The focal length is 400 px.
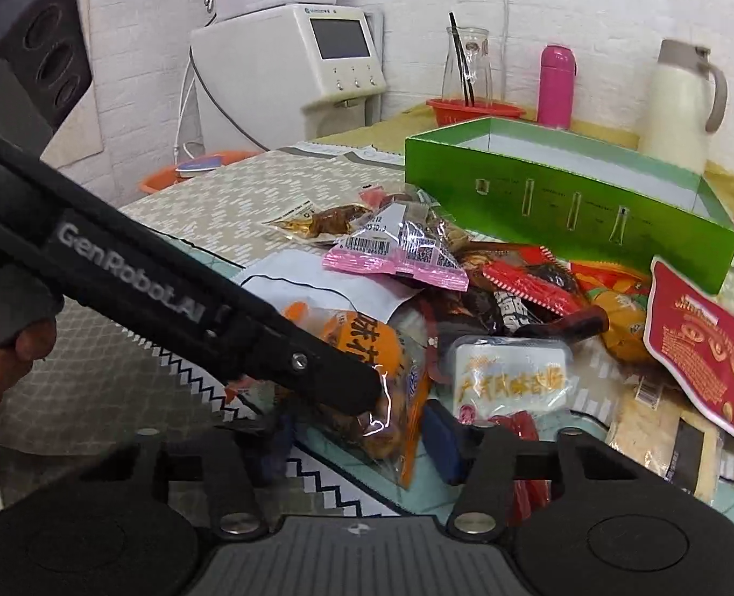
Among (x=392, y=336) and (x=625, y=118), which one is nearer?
(x=392, y=336)

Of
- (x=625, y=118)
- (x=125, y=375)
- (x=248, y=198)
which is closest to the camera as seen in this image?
(x=125, y=375)

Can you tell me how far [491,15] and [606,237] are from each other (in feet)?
2.13

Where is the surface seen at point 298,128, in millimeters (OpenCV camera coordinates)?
(-139, -350, 767)

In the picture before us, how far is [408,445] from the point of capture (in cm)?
14.6

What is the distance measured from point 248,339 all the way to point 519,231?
25.6 cm

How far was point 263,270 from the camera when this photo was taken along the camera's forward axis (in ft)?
0.74

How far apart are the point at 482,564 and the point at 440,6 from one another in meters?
0.92

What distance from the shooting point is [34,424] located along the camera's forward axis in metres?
0.14

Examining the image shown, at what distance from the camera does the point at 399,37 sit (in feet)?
2.52

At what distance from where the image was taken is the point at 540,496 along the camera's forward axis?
11.1 cm

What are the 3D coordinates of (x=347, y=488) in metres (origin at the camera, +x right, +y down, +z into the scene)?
(-0.007, 0.070, 0.137)

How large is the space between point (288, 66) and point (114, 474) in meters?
0.81

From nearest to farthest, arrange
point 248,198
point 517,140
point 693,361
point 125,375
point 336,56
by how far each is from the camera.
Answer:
point 693,361, point 125,375, point 248,198, point 517,140, point 336,56

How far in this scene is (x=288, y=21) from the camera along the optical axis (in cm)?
63.9

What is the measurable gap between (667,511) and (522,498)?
7.2 cm

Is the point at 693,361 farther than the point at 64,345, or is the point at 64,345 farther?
the point at 64,345

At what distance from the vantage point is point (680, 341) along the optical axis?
147 millimetres

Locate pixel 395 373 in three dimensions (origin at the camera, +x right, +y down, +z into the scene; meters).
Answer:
(0.011, 0.029, 0.151)

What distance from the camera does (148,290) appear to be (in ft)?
0.26

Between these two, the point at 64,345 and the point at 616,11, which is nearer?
the point at 64,345

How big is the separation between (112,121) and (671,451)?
116.1 centimetres

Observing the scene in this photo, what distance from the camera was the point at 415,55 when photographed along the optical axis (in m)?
0.77
